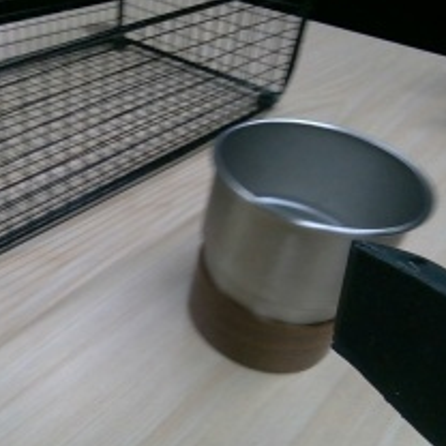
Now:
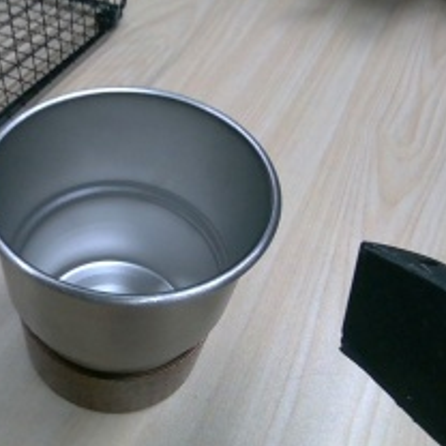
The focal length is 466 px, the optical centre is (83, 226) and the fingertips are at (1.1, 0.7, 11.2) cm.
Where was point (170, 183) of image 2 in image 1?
[331, 202]
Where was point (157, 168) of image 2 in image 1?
[323, 189]
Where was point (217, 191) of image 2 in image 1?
[372, 208]
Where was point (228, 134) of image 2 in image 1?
[389, 162]
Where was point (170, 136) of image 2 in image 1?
[339, 163]
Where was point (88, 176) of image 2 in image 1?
[267, 189]
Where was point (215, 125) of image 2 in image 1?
[379, 157]
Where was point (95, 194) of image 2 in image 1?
[269, 203]
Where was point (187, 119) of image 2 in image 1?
[356, 151]
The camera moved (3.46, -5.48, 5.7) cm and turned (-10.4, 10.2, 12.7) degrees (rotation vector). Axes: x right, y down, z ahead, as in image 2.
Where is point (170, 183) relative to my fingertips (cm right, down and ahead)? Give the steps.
In image 1: (331, 202)
Lens distortion: small
Corrected for the turn = (331, 202) rotated by (10.4, -10.2, -12.7) degrees = (220, 77)
Shift in y = 77 - 183 = -106 px
Pixels from centre = 77 - 226 = -149 px
Depth = (focal length * move down - pixels from centre * move ahead) / shift = (466 * (-5.48) - (-149) * 5.7) / (-106) = (-2553.68 - (-849.3)) / (-106) = -1704.38 / (-106) = 16.1 cm
Right of the camera = (x - centre x) * depth / focal length = (170 - 83) * 16.1 / 466 = 3.0 cm
Down from the camera = (y - centre y) * depth / focal length = (183 - 226) * 16.1 / 466 = -1.5 cm
From the fingertips = (right, down, depth) - fingertips = (3.0, -1.5, 16.1) - (1.1, 0.7, 11.2) = (1.9, -2.2, 4.9) cm
Between the fingers? no
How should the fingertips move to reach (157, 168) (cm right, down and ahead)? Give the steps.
In image 1: (323, 189)
Lens distortion: small
Corrected for the turn = (323, 189) rotated by (10.4, -10.2, -12.7) degrees = (211, 66)
Shift in y = 66 - 168 = -102 px
Pixels from centre = 66 - 226 = -160 px
Depth = (focal length * move down - pixels from centre * move ahead) / shift = (466 * (-5.48) - (-160) * 5.7) / (-102) = (-2553.68 - (-912)) / (-102) = -1641.68 / (-102) = 16.1 cm
Right of the camera = (x - centre x) * depth / focal length = (157 - 83) * 16.1 / 466 = 2.6 cm
Down from the camera = (y - centre y) * depth / focal length = (168 - 226) * 16.1 / 466 = -2.0 cm
From the fingertips = (right, down, depth) - fingertips = (2.6, -2.0, 16.1) - (1.1, 0.7, 11.2) = (1.5, -2.7, 4.9) cm
Between the fingers? no
